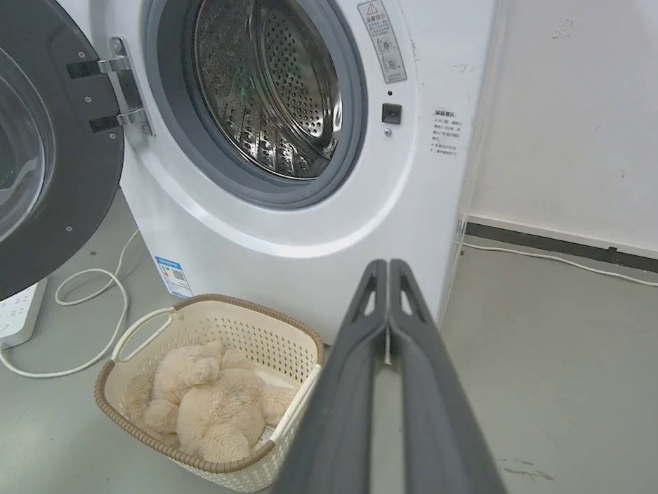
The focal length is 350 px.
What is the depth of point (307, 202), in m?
0.52
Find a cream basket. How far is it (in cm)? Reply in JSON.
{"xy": [279, 343], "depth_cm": 60.9}
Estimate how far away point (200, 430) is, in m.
0.48
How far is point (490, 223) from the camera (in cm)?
99.7
